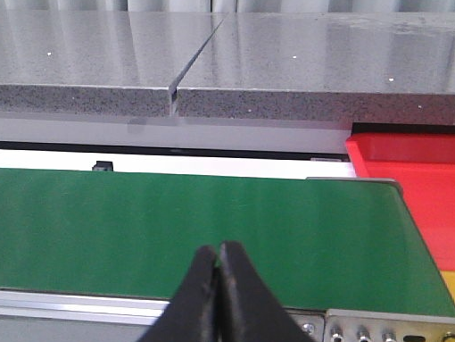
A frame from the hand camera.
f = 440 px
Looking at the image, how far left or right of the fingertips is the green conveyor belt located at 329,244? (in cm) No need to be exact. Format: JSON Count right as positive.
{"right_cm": 7}
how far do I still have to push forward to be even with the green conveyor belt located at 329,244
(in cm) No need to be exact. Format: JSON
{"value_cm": 16}
